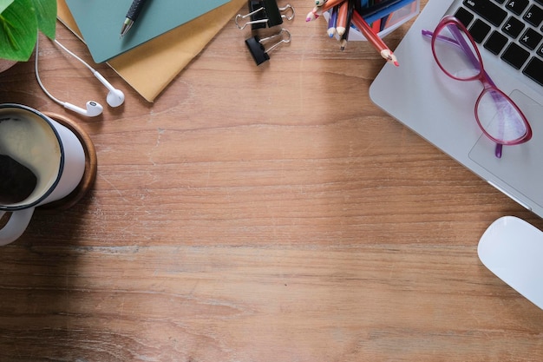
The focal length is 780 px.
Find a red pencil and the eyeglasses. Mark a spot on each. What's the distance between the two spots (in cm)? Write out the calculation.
Red pencil: pixel (374, 38), depth ≈ 71.4 cm
Eyeglasses: pixel (473, 69), depth ≈ 76.2 cm
Gap across the image ≈ 10.5 cm
Depth gap = 76.2 − 71.4 = 4.8 cm
Straight-line distance = √(gap across the image² + depth gap²) = √(10.5² + 4.8²) = 11.5 cm
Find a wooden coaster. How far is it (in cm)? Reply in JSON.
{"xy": [88, 165], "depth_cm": 77.6}
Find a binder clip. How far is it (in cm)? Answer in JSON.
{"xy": [260, 48], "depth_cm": 77.6}
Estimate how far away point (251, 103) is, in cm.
78.2
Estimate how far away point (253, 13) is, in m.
0.775
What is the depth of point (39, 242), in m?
0.785
